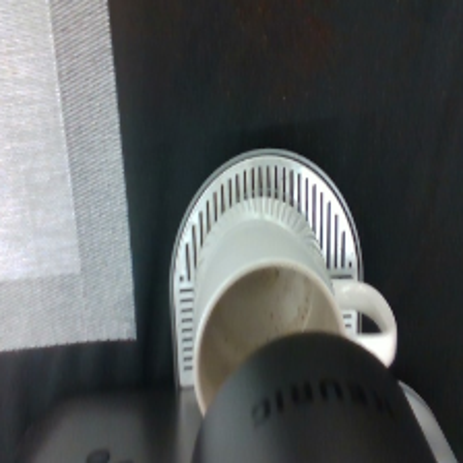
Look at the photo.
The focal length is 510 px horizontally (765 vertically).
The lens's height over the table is 387 mm.
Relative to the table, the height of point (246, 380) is 211 mm.
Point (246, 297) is 22 mm above the table.
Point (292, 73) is 0 mm above the table.
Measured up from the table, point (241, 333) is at 27 mm.
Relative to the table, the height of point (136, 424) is 50 mm.
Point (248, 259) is 98 mm above the table.
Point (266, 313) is 25 mm above the table.
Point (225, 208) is 26 mm above the table.
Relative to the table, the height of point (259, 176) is 24 mm.
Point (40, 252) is 0 mm above the table.
